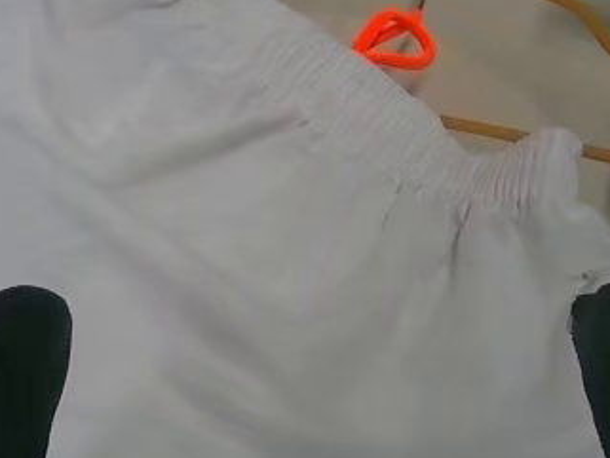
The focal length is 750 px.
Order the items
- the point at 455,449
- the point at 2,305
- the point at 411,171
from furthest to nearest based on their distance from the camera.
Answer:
the point at 411,171, the point at 455,449, the point at 2,305

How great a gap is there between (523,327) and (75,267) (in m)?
0.122

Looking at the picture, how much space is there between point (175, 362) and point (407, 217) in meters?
0.081

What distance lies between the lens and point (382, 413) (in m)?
0.182

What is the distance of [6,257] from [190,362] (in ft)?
0.209

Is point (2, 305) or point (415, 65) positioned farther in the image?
point (415, 65)

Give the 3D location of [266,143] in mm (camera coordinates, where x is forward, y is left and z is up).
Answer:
(240, 13, 27)

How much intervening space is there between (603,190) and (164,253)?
0.454 ft

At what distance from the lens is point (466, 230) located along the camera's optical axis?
22.0 centimetres

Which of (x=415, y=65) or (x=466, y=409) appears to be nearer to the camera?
(x=466, y=409)

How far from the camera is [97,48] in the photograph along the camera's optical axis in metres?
0.263

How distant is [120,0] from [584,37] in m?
0.180

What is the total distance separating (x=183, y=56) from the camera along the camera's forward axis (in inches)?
10.34

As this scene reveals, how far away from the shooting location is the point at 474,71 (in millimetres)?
283

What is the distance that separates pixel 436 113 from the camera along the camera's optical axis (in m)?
0.265

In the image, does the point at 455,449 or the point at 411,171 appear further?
the point at 411,171

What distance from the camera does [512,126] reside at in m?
0.263

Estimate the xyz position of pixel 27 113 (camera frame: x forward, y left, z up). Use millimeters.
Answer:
(241, 91, 38)

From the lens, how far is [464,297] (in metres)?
0.206

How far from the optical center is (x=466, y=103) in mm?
270

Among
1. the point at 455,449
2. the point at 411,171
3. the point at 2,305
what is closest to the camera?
the point at 2,305

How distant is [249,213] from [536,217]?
0.272 feet

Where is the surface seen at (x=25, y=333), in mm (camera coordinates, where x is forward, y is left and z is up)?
(85, 33, -12)
